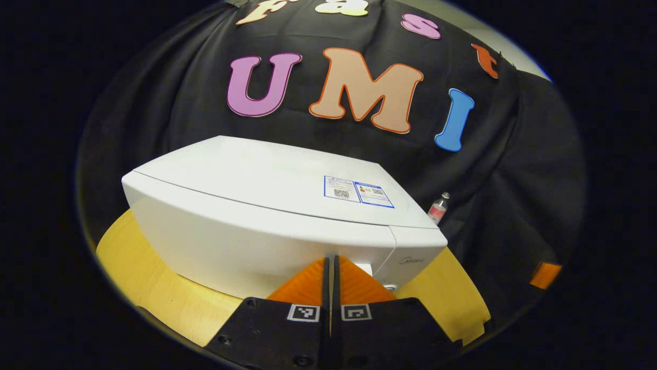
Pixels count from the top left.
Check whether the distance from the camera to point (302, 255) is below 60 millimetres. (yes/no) No
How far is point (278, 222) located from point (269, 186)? 59 millimetres or so.
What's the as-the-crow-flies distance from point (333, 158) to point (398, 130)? The distance is about 318 millimetres.
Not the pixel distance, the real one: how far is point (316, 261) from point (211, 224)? Roughly 91 millimetres in a straight line.
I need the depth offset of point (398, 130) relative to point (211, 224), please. 386 millimetres farther.
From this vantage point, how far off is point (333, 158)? Looks like 314 millimetres.
